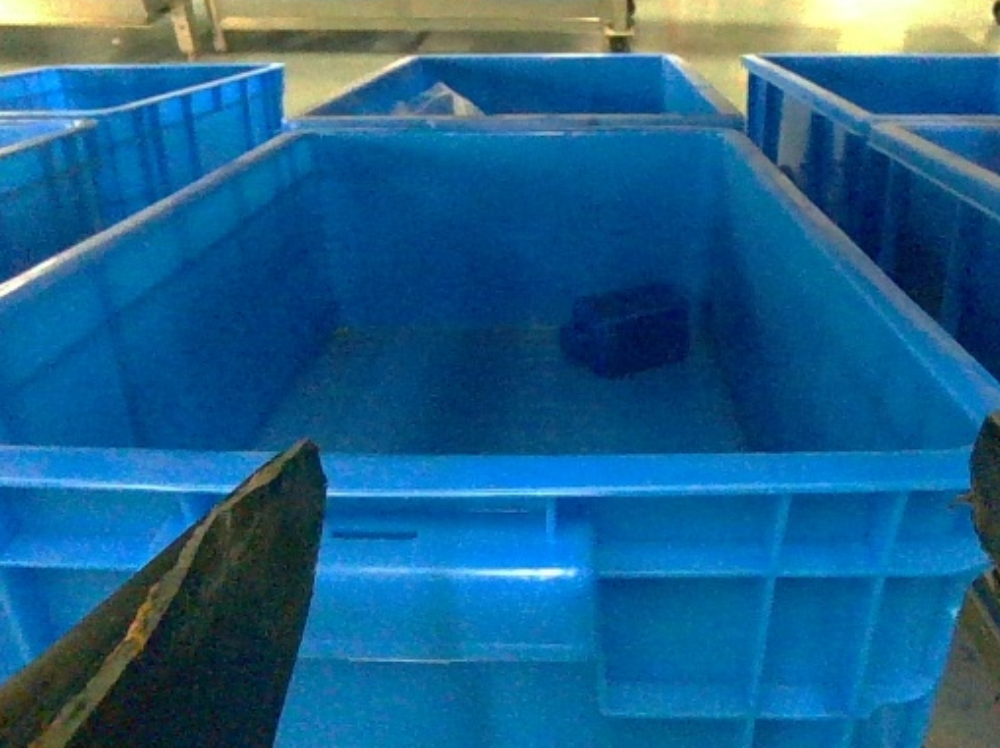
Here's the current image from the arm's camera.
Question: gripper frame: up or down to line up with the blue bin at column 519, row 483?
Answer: down

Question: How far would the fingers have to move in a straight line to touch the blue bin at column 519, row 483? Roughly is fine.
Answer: approx. 7 centimetres

